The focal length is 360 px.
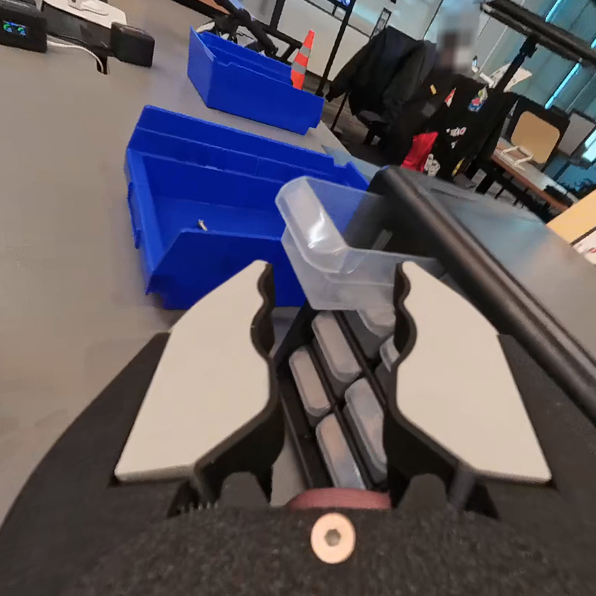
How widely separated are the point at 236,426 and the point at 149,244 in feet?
0.930

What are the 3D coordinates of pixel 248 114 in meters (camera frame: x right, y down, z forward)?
(-0.108, -0.435, 0.852)

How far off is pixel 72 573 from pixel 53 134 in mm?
552

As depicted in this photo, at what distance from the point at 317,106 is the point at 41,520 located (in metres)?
0.982

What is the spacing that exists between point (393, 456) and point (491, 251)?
12.0 centimetres

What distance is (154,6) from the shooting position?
1.292 metres

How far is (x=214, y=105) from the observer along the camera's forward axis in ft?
2.651

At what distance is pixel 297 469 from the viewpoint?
10.96 inches

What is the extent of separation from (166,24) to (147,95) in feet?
2.243

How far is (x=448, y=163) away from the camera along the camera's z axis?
68.60 inches

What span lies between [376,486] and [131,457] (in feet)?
0.612

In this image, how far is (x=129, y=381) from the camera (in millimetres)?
83

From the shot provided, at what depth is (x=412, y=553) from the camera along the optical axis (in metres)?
0.047

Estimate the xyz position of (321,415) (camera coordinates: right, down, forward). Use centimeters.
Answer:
(2.0, 8.6, 26.2)

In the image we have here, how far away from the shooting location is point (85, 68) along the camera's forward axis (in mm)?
696

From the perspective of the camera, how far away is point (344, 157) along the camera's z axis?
2.457 ft

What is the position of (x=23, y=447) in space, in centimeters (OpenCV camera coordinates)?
(-16.1, 8.9, 23.4)

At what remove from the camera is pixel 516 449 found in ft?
0.200
